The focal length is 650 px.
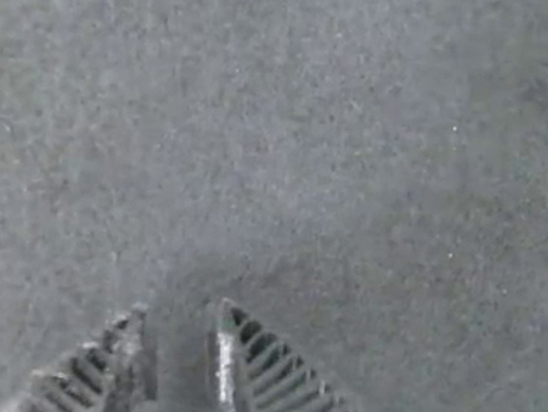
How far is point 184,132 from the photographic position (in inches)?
5.48

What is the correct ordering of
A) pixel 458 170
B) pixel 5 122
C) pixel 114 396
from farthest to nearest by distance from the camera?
pixel 458 170
pixel 5 122
pixel 114 396

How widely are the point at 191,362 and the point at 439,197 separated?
0.218 ft

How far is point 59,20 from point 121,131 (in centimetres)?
2.6

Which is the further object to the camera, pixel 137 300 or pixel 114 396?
pixel 137 300

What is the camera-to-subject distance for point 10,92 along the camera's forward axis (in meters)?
0.13

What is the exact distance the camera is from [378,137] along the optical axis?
0.488 feet

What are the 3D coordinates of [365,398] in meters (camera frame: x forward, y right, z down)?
(0.147, 0.020, 0.043)

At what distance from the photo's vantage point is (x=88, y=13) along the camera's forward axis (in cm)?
13.6

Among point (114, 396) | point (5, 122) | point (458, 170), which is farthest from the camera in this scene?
point (458, 170)

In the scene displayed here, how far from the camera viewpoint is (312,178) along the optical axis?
145 mm

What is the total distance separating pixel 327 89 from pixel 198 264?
4.8cm

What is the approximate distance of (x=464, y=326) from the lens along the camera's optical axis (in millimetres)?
152

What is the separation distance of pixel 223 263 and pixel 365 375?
41 millimetres

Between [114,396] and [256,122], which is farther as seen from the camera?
[256,122]

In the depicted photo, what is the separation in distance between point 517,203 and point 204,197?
0.07 m

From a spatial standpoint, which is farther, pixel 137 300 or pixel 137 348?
pixel 137 300

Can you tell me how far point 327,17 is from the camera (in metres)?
0.15

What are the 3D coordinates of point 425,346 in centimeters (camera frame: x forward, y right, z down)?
(15.0, 3.4, 3.2)

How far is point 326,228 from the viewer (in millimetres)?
146

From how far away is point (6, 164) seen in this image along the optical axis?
131mm

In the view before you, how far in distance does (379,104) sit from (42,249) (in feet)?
0.26

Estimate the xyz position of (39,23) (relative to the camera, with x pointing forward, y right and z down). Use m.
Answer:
(0.134, -0.049, -0.038)
